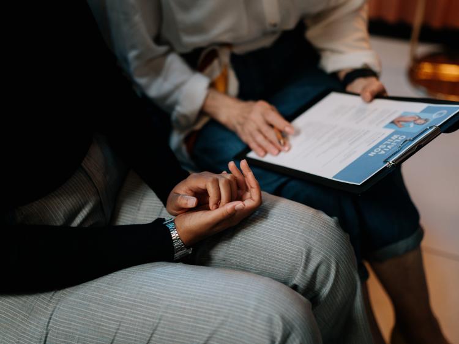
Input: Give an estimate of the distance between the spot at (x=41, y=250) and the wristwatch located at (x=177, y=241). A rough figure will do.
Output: 8 inches
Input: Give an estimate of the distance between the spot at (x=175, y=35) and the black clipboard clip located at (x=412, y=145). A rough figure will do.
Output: 20 inches
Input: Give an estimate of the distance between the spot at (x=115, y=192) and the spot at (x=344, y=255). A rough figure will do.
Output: 16 inches
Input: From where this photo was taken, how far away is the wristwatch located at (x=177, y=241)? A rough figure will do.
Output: 41 inches
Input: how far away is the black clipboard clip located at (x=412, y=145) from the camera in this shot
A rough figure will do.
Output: 41 inches
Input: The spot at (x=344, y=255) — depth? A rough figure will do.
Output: 41 inches
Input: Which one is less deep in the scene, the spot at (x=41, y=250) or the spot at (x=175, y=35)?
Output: the spot at (x=41, y=250)
